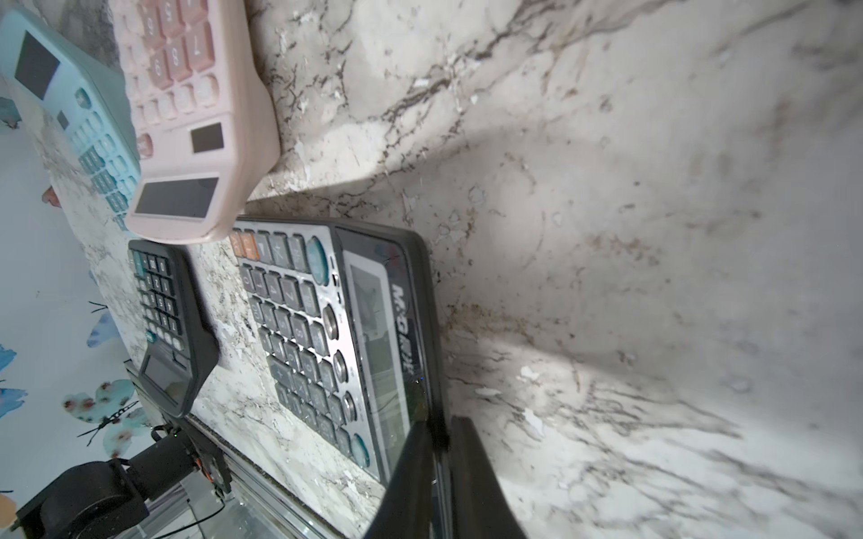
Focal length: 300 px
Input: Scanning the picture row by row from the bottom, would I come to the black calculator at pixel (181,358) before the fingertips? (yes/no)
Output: No.
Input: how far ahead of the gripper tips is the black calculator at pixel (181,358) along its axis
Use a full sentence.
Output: The approach depth from the fingertips to the black calculator at pixel (181,358) is about 0.149 m.
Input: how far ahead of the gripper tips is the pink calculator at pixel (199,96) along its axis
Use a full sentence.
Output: The approach depth from the fingertips to the pink calculator at pixel (199,96) is about 0.086 m.
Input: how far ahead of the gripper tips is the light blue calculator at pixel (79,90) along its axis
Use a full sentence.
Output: The approach depth from the fingertips to the light blue calculator at pixel (79,90) is about 0.168 m.
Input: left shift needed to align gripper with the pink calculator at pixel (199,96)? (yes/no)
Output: Yes
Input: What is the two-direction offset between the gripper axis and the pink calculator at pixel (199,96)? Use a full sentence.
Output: In the gripper frame, pointing the fingers straight at the pink calculator at pixel (199,96) calls for a shift of 0.104 m left and 0.092 m up.
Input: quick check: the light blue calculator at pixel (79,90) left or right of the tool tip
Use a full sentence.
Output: In this image, the light blue calculator at pixel (79,90) sits on the gripper's left.
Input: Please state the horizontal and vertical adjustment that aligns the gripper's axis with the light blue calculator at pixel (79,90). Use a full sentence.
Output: The in-plane displacement from the gripper axis to the light blue calculator at pixel (79,90) amounts to 0.243 m left and 0.097 m up.
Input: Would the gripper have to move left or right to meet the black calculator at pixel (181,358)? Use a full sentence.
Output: Aligning the TCP with the black calculator at pixel (181,358) requires a shift to the left.
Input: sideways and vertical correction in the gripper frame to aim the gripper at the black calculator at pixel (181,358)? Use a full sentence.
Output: To center the black calculator at pixel (181,358) on the tool axis, the gripper moves 0.235 m left and 0.106 m down.
